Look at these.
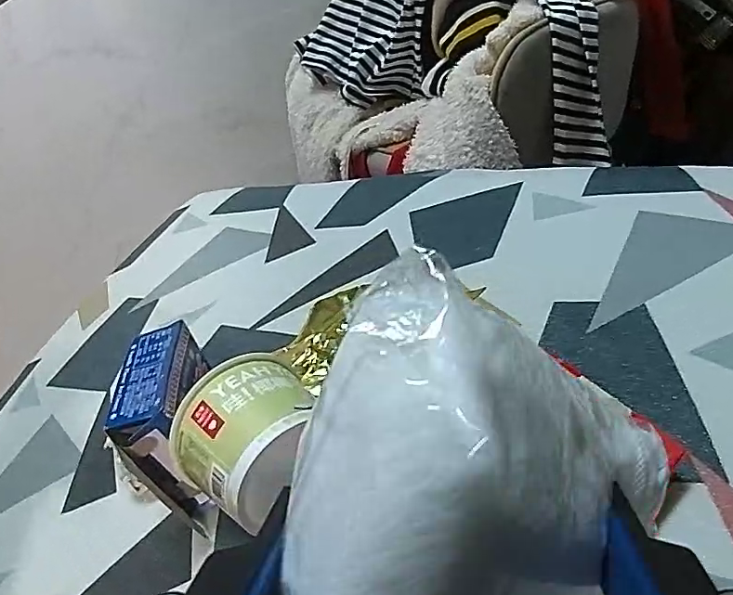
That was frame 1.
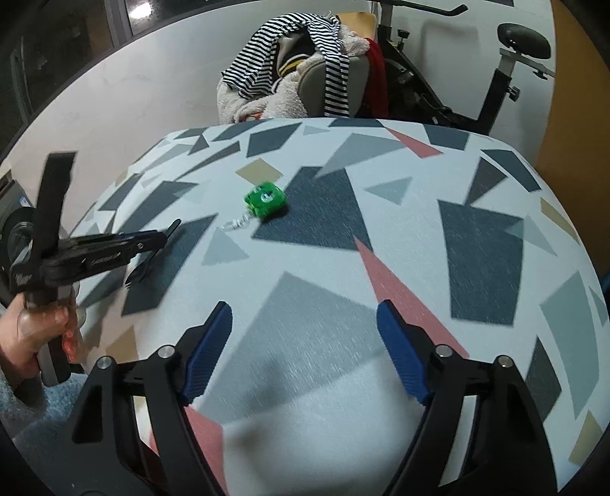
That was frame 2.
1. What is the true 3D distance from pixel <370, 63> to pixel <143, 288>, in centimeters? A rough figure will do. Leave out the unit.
87
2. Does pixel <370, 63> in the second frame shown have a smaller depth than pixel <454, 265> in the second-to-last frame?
No
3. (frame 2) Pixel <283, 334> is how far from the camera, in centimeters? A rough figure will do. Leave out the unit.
16
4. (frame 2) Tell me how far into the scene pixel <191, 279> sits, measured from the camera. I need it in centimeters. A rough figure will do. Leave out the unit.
21
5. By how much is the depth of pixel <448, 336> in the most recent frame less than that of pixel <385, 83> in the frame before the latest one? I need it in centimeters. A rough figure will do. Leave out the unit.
77
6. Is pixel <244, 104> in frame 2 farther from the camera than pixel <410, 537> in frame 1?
Yes
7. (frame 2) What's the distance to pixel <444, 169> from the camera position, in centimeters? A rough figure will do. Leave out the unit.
26
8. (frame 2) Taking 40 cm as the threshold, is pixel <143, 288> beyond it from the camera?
No
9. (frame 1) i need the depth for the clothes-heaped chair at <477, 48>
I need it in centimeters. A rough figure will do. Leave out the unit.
69
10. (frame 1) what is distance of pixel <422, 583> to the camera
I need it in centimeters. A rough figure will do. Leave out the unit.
8
